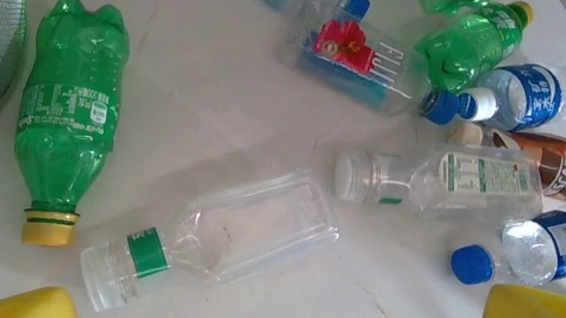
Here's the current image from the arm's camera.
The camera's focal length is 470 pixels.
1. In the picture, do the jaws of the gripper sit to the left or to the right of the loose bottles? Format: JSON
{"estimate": "left"}
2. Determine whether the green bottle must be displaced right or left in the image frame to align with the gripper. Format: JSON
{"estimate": "right"}
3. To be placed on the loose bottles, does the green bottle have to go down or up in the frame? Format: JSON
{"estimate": "down"}
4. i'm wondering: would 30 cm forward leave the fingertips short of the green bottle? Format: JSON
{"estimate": false}
